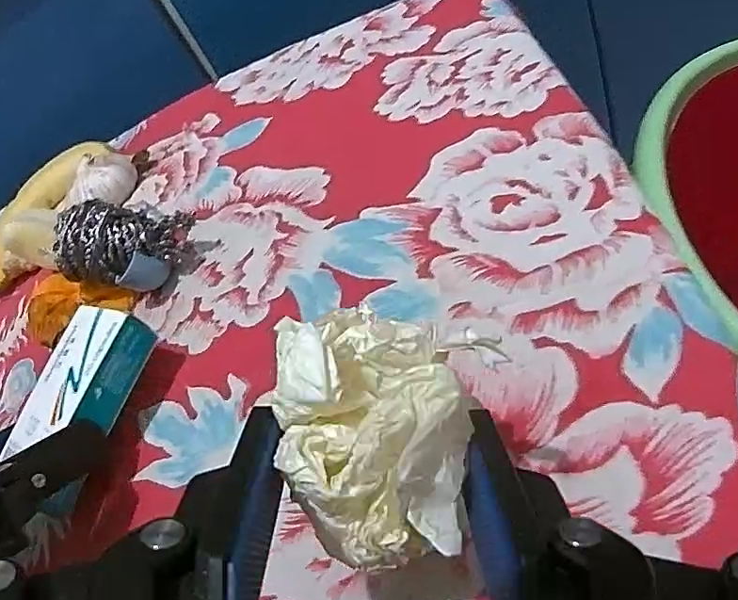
the surface at column 205, row 224 distance to camera: 11.9 inches.
straight-line distance the surface at column 639, row 332 to the surface at column 485, row 291: 2.3 inches.
farther from lens, the surface at column 128, row 448 or the surface at column 461, row 506: The surface at column 128, row 448.
